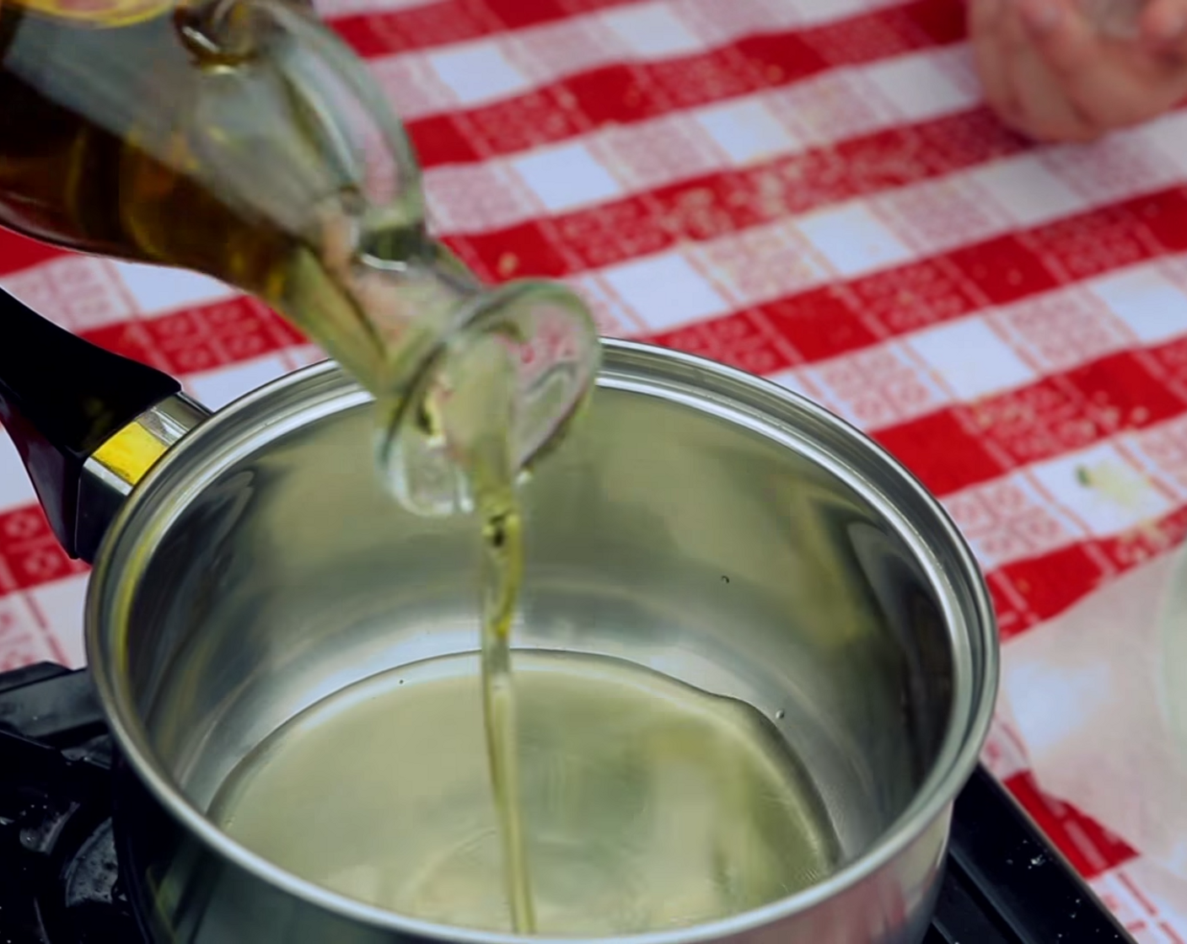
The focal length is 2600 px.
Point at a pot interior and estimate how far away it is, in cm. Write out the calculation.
Location: (603, 575)
Edge pixels: (104, 568), (974, 596)
Size in the image = sqrt((974 - 104)^2 + (596 - 568)^2) = 870 px
True size ≈ 15.7 cm
Depth = focal length * true size / size in the image = 2600 * 15.7 / 870 = 46.9 cm
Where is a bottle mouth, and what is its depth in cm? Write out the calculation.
Location: (491, 397)
Edge pixels: (398, 499), (578, 299)
Size in the image = sqrt((578 - 398)^2 + (499 - 299)^2) = 269 px
True size ≈ 4.1 cm
Depth = focal length * true size / size in the image = 2600 * 4.1 / 269 = 39.6 cm
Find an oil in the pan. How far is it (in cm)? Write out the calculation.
Location: (587, 798)
Edge pixels: (226, 784), (824, 812)
Size in the image = sqrt((824 - 226)^2 + (812 - 784)^2) = 599 px
True size ≈ 11.0 cm
Depth = focal length * true size / size in the image = 2600 * 11.0 / 599 = 47.7 cm
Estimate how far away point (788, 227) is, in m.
0.644
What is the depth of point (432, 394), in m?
0.380
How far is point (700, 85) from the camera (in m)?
0.683
